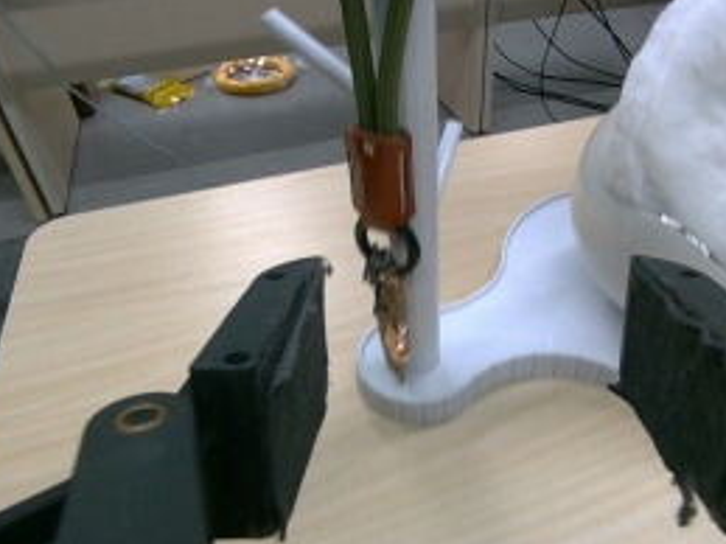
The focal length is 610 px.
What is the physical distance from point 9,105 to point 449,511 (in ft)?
5.051

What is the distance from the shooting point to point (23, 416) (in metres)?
0.297

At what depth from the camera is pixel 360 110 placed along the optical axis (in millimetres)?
191

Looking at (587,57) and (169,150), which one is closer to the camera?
(169,150)

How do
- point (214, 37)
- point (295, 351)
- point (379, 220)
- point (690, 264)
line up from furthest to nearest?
1. point (214, 37)
2. point (690, 264)
3. point (379, 220)
4. point (295, 351)

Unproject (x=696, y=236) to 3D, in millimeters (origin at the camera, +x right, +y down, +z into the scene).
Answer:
(131, -14, 225)

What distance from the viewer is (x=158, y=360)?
12.51 inches

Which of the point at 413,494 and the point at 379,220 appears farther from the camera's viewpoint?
the point at 413,494

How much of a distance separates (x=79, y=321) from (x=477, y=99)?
5.318 ft

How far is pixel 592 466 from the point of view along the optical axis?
24.8cm

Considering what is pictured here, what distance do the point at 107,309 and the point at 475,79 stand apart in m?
1.601

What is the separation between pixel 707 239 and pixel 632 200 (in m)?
0.033

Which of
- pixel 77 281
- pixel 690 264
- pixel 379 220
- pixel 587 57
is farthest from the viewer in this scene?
pixel 587 57

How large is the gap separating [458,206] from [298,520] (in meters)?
0.232

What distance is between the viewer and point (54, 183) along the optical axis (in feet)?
5.432

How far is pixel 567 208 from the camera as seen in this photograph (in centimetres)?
36.8

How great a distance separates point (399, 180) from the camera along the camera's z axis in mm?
193

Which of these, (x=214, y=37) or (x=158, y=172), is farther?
(x=158, y=172)

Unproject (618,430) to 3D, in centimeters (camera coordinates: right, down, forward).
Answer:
(11.3, 7.0, 26.0)

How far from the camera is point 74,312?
1.152ft

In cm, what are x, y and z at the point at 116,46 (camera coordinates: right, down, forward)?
(-55.5, -51.4, 143.3)

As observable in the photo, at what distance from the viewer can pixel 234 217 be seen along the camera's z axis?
0.415m

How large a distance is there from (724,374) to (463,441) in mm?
203
